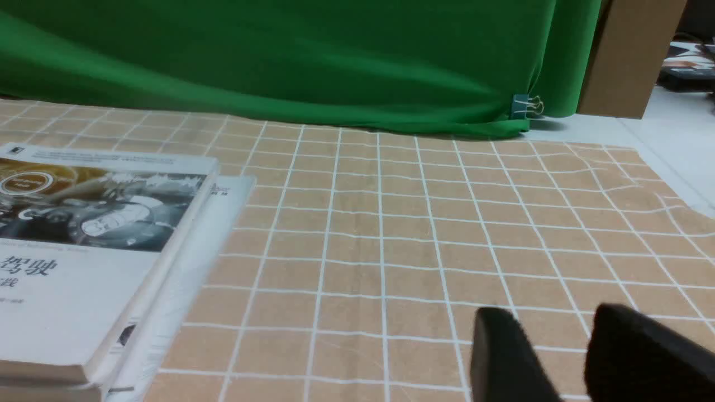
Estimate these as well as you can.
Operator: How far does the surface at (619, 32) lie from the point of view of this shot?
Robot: Depth: 0.641 meters.
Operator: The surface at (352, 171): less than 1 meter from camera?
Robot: Yep
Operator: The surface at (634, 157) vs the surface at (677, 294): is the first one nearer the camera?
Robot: Nope
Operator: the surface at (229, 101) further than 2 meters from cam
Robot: Nope
